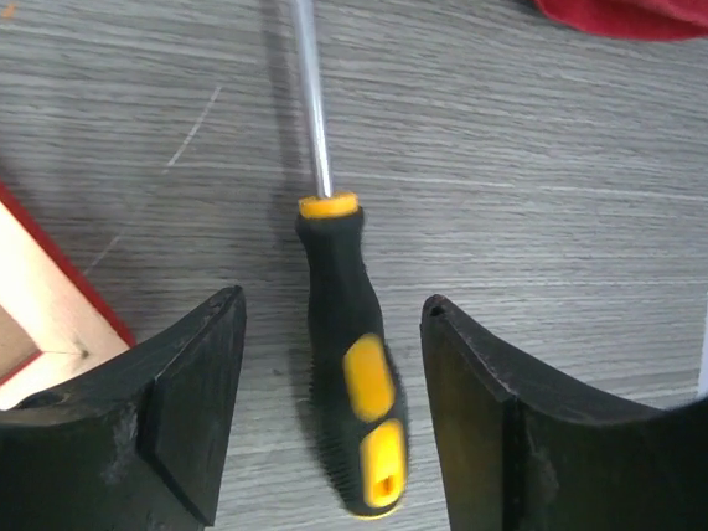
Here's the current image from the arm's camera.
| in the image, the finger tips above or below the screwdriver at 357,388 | above |
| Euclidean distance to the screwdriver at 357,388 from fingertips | 1.0 inches |
